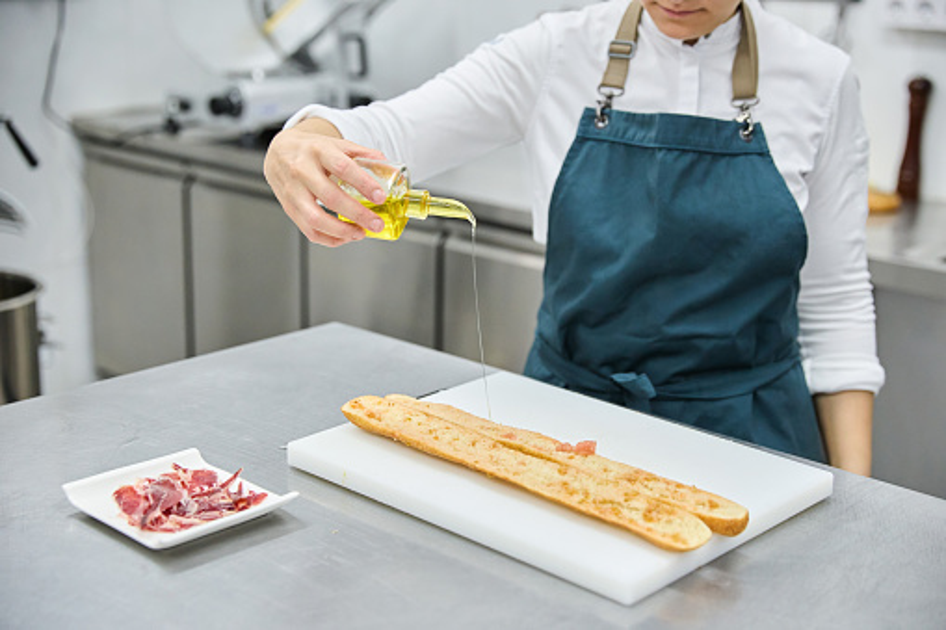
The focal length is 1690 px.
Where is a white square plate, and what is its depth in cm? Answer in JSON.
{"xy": [118, 478], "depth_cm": 186.7}
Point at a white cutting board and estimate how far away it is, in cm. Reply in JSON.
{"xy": [552, 521], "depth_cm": 178.1}
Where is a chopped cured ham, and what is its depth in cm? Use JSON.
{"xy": [183, 498], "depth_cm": 180.3}
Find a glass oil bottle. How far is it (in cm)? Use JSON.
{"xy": [402, 199], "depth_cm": 194.2}
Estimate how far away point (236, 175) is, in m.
3.86
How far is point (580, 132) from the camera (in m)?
2.41
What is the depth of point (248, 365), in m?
2.29
